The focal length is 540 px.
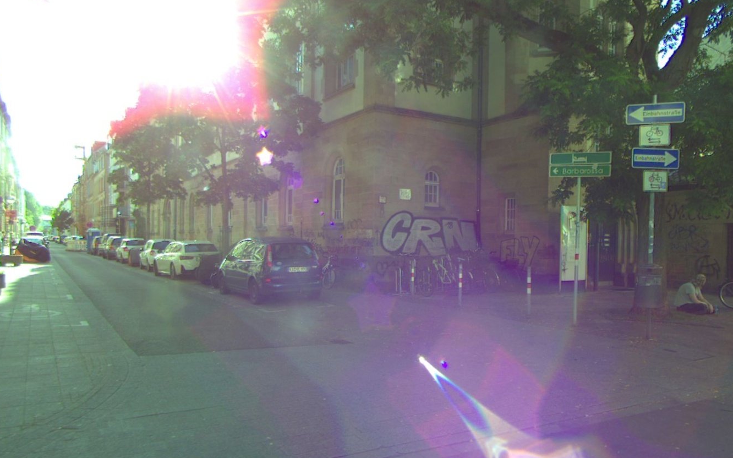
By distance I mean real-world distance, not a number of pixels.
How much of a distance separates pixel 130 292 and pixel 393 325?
721cm

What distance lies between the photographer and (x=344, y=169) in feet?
55.6

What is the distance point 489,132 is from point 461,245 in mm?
3544

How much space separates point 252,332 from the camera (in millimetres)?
8558

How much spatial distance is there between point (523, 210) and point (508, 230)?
33.5 inches

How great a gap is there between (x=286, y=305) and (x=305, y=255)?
1.62 meters

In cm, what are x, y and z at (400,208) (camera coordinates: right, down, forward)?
(100, -57, 1629)

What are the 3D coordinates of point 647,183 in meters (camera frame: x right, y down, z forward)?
(4.39, -0.68, 8.62)

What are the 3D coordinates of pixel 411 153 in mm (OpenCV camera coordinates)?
(1360, -2176, 16455)

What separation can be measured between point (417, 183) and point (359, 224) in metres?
2.19

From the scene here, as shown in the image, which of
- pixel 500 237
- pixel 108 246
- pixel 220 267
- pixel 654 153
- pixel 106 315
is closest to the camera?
pixel 654 153

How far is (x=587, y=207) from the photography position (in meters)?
11.2

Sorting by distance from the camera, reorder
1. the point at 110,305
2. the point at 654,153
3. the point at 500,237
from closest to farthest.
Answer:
1. the point at 654,153
2. the point at 110,305
3. the point at 500,237

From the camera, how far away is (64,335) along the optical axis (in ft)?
24.8

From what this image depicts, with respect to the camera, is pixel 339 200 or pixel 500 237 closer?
pixel 500 237

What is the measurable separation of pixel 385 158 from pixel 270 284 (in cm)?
540

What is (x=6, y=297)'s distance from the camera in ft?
36.7

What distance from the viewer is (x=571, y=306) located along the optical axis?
37.9 feet

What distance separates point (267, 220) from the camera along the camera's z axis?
2279 centimetres

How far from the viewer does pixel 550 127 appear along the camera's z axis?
1195 centimetres

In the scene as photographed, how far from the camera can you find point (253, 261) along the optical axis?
41.9 ft

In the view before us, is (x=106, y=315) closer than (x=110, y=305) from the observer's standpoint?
Yes

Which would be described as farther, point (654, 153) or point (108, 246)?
point (108, 246)
